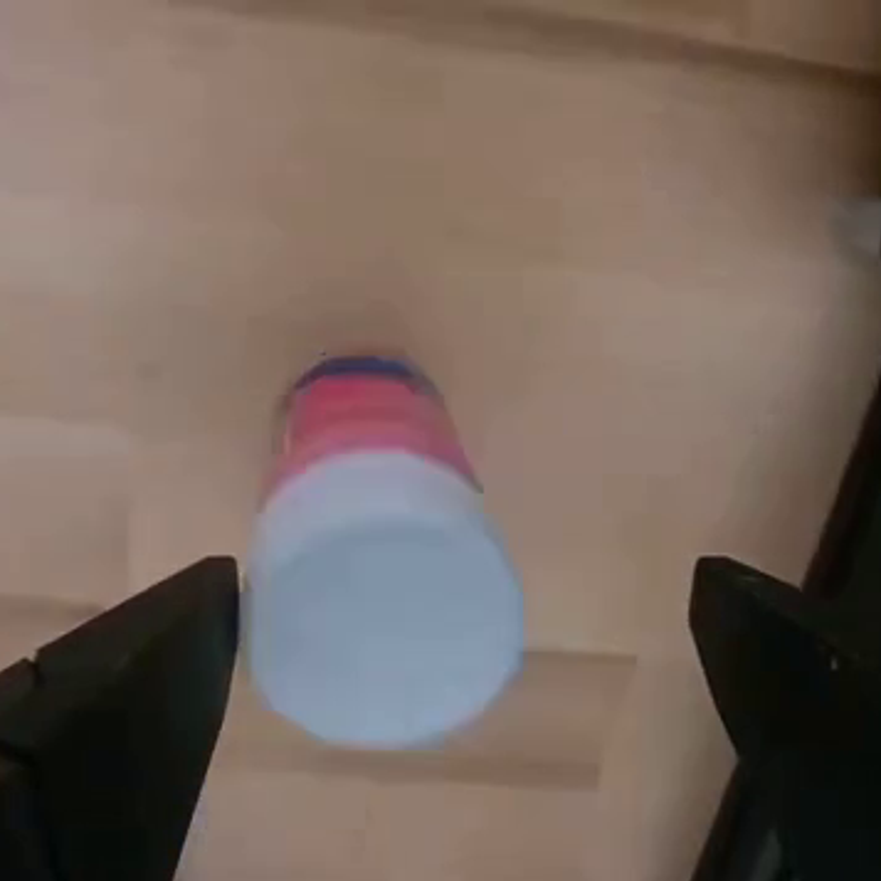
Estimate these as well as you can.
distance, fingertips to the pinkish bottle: 15 millimetres.
